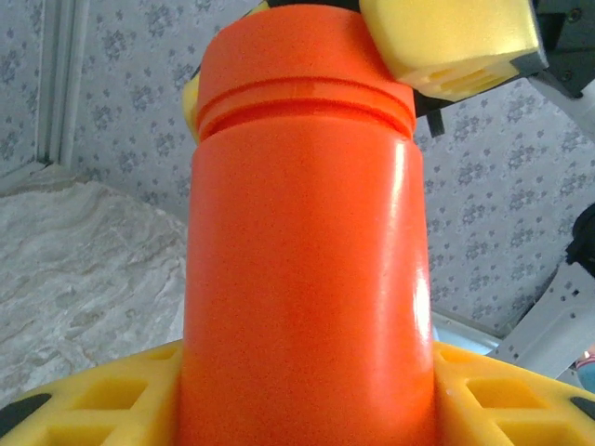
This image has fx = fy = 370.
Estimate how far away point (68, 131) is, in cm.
65.5
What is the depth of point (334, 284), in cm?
5.9
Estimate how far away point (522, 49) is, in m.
0.071
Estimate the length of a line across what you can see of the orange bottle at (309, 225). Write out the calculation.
Physical size ≈ 4.6 cm
Opposite edges: (190, 225), (425, 225)
Size in pixels = 425 - 190 = 235 px
